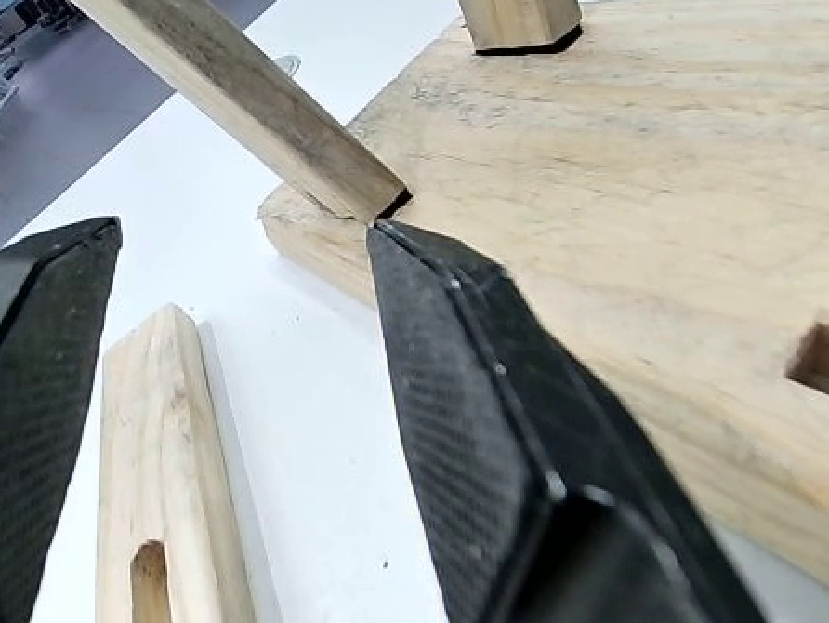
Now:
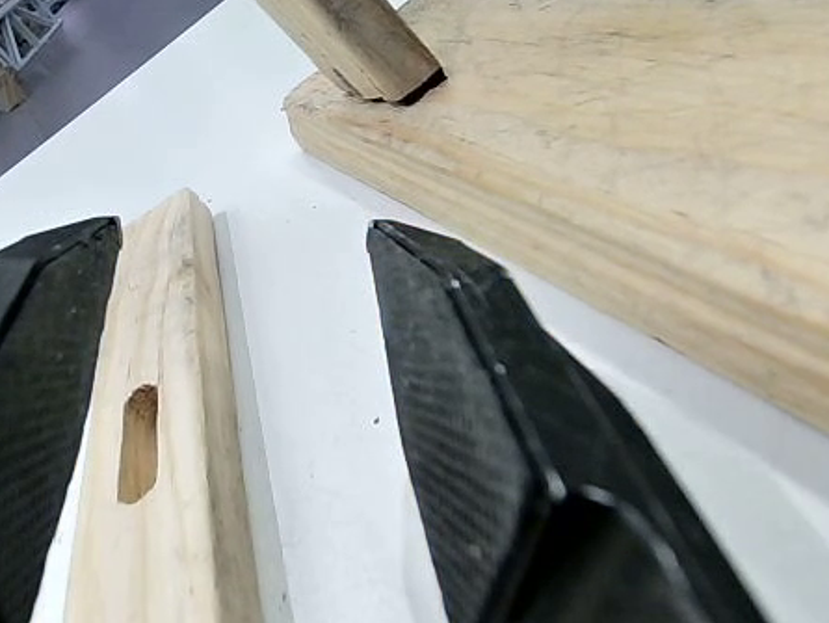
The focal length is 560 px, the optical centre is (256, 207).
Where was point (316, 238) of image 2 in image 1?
[304, 353]
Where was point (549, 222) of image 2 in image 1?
hidden
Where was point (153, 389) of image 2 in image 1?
[158, 545]
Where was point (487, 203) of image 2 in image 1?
hidden
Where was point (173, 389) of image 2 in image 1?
[181, 547]
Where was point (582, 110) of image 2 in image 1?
[542, 242]
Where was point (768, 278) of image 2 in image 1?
[730, 432]
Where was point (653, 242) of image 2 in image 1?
[624, 389]
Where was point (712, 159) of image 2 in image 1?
[665, 302]
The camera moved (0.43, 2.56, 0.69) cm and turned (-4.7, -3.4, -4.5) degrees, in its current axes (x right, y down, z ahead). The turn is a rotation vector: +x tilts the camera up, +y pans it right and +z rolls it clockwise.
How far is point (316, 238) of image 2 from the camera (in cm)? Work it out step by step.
In image 1: (304, 353)
Lens distortion: small
Corrected for the turn = (304, 353) rotated by (4.7, 3.4, 4.5) degrees = (327, 310)
Parallax in y = 310 - 238 = 72 px
Pixels from centre = 310 - 207 = 103 px
Depth = (focal length * move down - pixels from centre * move ahead) / parallax = (560 * 2.56 - 103 * 0.69) / 72 = (1433.6 - 71.07) / 72 = 1362.53 / 72 = 18.9 cm
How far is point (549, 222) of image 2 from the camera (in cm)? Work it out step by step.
In image 1: hidden, so can't triangulate
Depth by eye: about 11.8 cm
